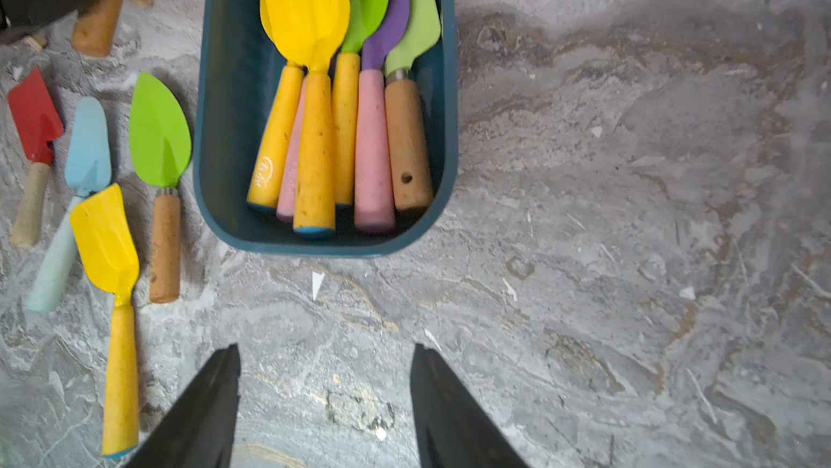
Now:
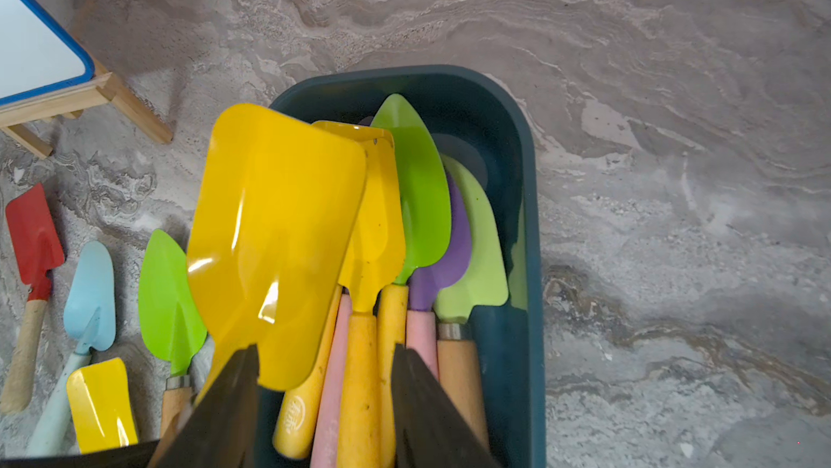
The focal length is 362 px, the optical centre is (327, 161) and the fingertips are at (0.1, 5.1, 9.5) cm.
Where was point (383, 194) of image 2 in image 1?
out of view
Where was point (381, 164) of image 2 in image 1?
out of view
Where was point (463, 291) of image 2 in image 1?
[406, 48]
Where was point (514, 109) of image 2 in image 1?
out of view
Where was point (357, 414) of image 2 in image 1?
[312, 140]
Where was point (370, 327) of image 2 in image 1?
[324, 81]
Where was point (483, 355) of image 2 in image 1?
[426, 97]
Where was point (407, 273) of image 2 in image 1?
[358, 43]
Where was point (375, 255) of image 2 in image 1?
[328, 31]
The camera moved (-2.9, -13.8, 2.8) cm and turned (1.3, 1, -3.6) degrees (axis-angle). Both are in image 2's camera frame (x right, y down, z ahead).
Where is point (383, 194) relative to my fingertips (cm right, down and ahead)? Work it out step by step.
Match in image 1: out of view, so can't triangulate
Depth: about 21.3 cm
Right of the camera = (x - centre x) * depth / focal length = (383 - 327) * 21.3 / 362 = 3.3 cm
Down from the camera = (y - centre y) * depth / focal length = (194 - 161) * 21.3 / 362 = 1.9 cm
Offset = (right, down, depth) - fingertips = (3.3, 1.9, 21.3) - (0.1, 5.1, 9.5) = (3.2, -3.2, 11.8) cm
Would closing now pinch that exact spot? no
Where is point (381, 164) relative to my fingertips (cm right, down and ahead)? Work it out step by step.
Match in image 1: out of view, so can't triangulate
Depth: about 21.1 cm
Right of the camera = (x - centre x) * depth / focal length = (381 - 327) * 21.1 / 362 = 3.1 cm
Down from the camera = (y - centre y) * depth / focal length = (164 - 161) * 21.1 / 362 = 0.2 cm
Offset = (right, down, depth) - fingertips = (3.1, 0.2, 21.1) - (0.1, 5.1, 9.5) = (3.0, -4.9, 11.6) cm
Would closing now pinch that exact spot? no
